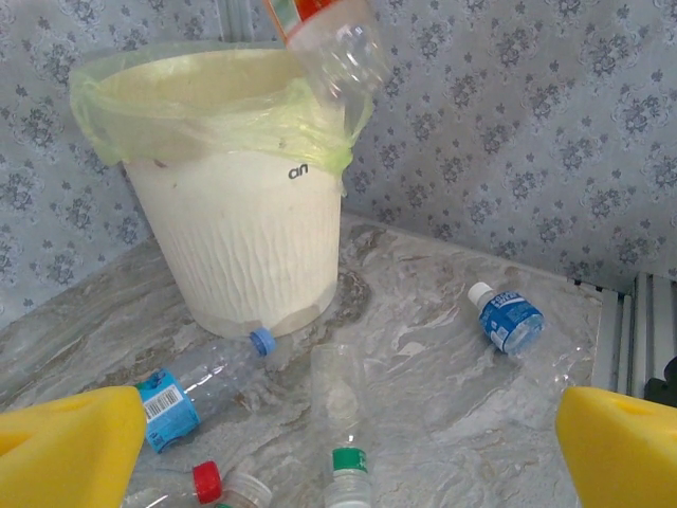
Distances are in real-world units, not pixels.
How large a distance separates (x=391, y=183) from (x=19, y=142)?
56.2cm

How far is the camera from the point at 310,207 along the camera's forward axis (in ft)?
1.433

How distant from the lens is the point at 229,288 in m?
0.468

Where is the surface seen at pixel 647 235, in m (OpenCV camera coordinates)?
(0.441, -0.028, 0.595)

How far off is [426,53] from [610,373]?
502 millimetres

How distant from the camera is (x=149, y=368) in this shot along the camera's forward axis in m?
0.504

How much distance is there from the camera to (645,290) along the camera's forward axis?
23.39 inches

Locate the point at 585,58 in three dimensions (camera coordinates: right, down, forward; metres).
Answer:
(0.309, -0.250, 0.525)

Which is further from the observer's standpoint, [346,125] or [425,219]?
[425,219]

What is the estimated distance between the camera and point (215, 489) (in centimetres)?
35.5

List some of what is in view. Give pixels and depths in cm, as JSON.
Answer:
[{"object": "scattered bottles", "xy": [196, 386], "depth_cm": 42.0}]

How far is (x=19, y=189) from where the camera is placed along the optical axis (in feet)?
1.747

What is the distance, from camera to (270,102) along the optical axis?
1.141ft

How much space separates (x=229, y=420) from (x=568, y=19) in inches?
24.67

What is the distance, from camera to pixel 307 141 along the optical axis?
0.384 metres

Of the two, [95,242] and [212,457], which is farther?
[95,242]

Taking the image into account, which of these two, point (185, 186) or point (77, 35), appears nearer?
point (185, 186)

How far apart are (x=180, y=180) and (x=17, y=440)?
1.092 ft
